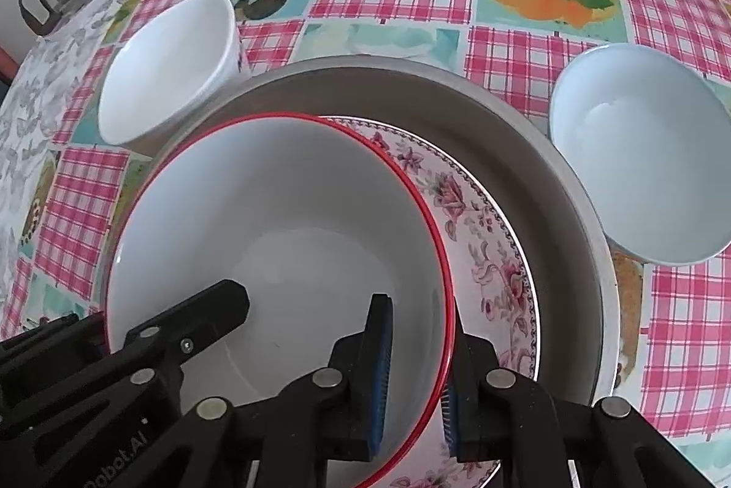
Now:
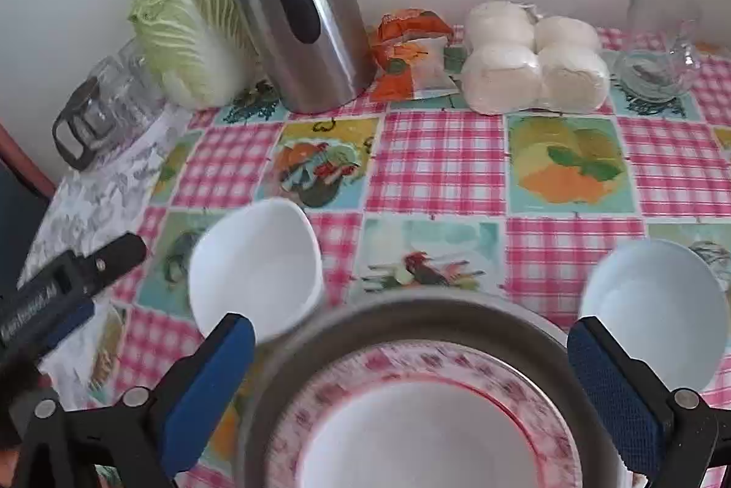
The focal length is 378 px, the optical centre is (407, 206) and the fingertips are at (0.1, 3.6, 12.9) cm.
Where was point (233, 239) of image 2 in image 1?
[157, 41]
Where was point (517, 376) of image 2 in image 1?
[456, 169]
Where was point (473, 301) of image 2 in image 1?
[406, 72]
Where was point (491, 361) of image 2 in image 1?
[422, 144]
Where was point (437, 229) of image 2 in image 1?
[387, 33]
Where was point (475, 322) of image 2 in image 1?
[411, 105]
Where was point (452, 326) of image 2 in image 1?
[381, 109]
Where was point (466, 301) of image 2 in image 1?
[397, 71]
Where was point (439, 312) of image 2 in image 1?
[365, 88]
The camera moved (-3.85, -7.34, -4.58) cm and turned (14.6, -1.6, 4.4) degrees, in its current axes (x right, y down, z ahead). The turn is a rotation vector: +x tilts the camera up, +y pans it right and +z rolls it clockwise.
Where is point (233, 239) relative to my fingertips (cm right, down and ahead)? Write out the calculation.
Match in image 1: (157, 41)
Lens distortion: too large to triangulate
Depth by eye ≈ 28.3 cm
Right of the camera ≈ -14.2 cm
Down from the camera ≈ 2.7 cm
From the fingertips = (right, down, depth) - fingertips = (-14.2, 2.7, 28.3) - (0.1, 3.6, 12.9) = (-14.3, -0.9, 15.4) cm
Between the fingers? no
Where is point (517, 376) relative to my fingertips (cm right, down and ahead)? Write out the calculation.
Match in image 1: (456, 169)
Lens distortion: too large to triangulate
Depth by eye ≈ 18.5 cm
Right of the camera ≈ 6.0 cm
Down from the camera ≈ 9.3 cm
From the fingertips = (right, down, depth) - fingertips = (6.0, 9.3, 18.5) - (0.1, 3.6, 12.9) = (5.9, 5.7, 5.6) cm
Between the fingers? no
